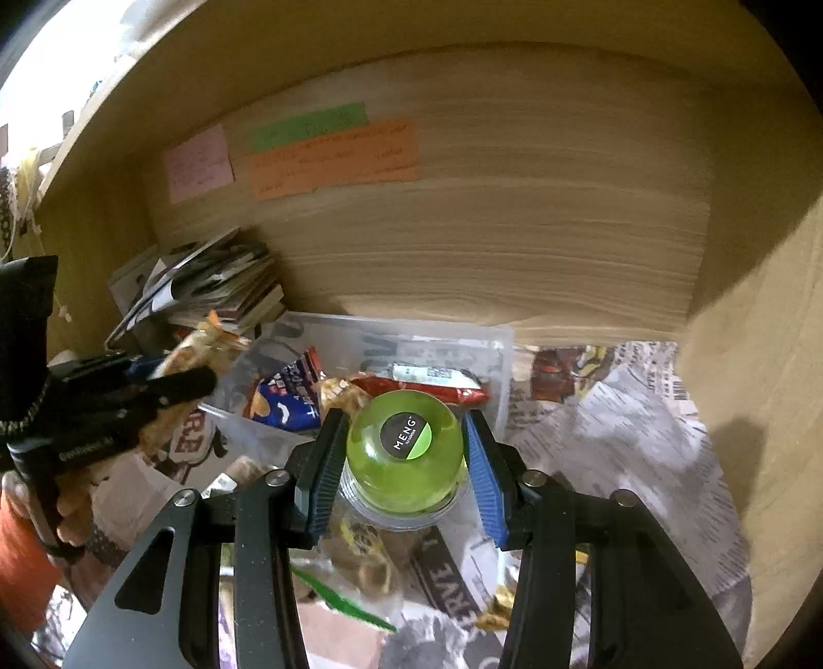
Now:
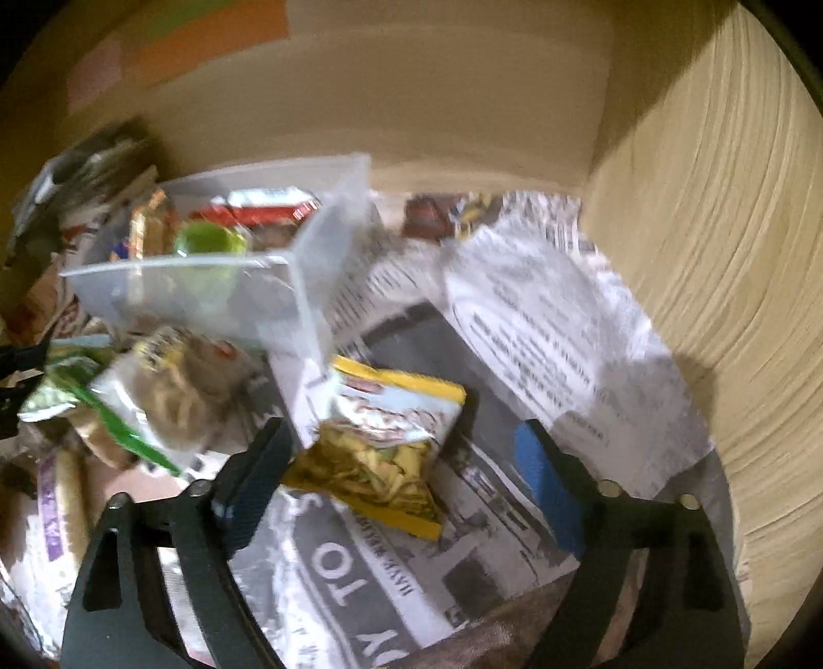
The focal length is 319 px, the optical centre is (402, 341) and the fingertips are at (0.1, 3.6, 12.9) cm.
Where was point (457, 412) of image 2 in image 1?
[582, 571]
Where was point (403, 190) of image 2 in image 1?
[529, 342]
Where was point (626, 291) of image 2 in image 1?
[707, 438]
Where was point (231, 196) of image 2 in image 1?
[394, 370]
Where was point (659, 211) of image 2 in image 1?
[743, 375]
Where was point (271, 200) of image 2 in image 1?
[434, 380]
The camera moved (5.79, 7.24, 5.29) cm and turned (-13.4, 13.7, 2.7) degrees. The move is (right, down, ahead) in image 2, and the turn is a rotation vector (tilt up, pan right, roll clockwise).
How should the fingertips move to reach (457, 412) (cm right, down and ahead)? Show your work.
In image 1: (582, 571)
Lens distortion: too large to triangulate
Depth by eye ≈ 14.7 cm
Right of the camera = (x − centre x) × depth ÷ focal length = (457 − 402) × 14.7 ÷ 319 = 2.5 cm
Down from the camera = (y − centre y) × depth ÷ focal length = (412 − 341) × 14.7 ÷ 319 = 3.3 cm
Offset = (right, down, depth) − fingertips = (2.5, 3.3, 14.7) − (0.1, 3.6, 12.9) = (2.4, -0.3, 1.8) cm
Between the fingers? no
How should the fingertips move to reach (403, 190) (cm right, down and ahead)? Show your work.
In image 1: (529, 342)
Lens distortion: too large to triangulate
Depth by eye ≈ 31.3 cm
Right of the camera ≈ 0.0 cm
Down from the camera ≈ -16.0 cm
Offset = (right, down, depth) − fingertips = (0.0, -16.0, 31.3) − (0.1, 3.6, 12.9) = (-0.1, -19.6, 18.4) cm
Between the fingers? no
